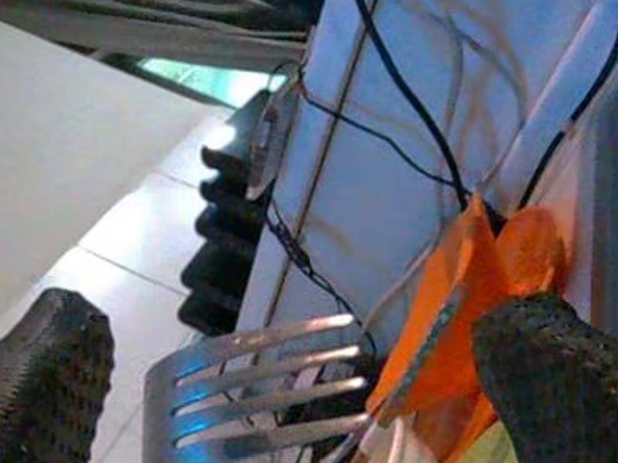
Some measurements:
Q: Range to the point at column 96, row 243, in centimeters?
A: 105.8 centimeters
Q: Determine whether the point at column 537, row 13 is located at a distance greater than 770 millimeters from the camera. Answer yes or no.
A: no
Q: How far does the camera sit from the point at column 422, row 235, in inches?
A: 25.6 inches
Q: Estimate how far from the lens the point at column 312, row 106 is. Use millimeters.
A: 591 millimeters
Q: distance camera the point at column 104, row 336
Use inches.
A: 3.6 inches
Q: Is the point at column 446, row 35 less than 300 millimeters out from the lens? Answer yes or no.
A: no
